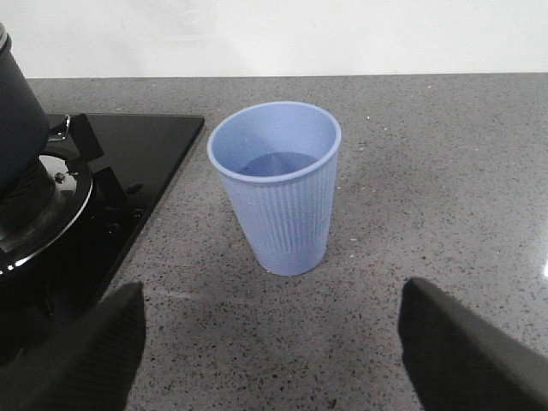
Question: i need the depth for point <110, 389>
A rough figure will do. Write numbers in words.
Answer: Three inches

Question: Can you tell how far point <219, 50> is from the camera? A rough figure will do. Write numbers in words.
Answer: Twenty-one inches

Question: Answer this for the image: point <167, 226> closer to the camera than point <293, 257>?
Answer: No

